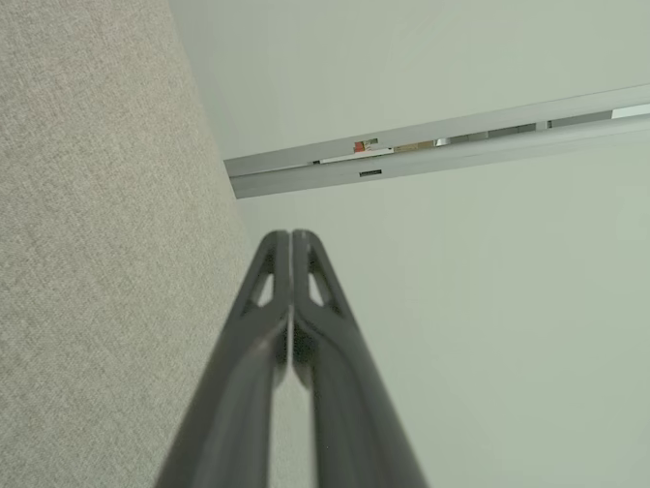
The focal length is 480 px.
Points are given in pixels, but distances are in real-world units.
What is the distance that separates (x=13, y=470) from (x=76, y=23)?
21.4 centimetres

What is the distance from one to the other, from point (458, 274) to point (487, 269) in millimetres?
47

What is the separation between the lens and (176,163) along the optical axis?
325 mm

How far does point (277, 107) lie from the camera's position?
0.682 m

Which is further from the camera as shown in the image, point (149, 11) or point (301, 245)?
point (149, 11)

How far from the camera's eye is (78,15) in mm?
233

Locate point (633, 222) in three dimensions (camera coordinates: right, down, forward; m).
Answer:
(0.469, -0.035, 0.748)

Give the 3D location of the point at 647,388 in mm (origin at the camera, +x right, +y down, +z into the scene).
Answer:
(614, 274, 949)

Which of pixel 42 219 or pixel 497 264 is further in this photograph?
pixel 497 264

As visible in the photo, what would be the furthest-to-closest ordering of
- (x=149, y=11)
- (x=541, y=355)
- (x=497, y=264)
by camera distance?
1. (x=541, y=355)
2. (x=497, y=264)
3. (x=149, y=11)

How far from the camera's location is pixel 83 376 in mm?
210

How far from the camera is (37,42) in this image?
0.199 m

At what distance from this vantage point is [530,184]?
28.55 inches

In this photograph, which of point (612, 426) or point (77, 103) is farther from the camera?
point (612, 426)

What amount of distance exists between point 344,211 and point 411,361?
360mm

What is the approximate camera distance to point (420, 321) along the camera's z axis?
0.894 metres

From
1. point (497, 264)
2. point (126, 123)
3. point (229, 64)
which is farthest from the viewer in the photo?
point (497, 264)

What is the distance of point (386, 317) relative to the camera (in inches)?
35.24

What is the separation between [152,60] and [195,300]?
0.173 meters

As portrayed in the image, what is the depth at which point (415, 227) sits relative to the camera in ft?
2.566

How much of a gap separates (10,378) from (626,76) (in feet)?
2.422

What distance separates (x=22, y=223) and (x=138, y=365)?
10.5 centimetres

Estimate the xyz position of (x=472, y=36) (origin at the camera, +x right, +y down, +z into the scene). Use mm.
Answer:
(192, -271, 609)
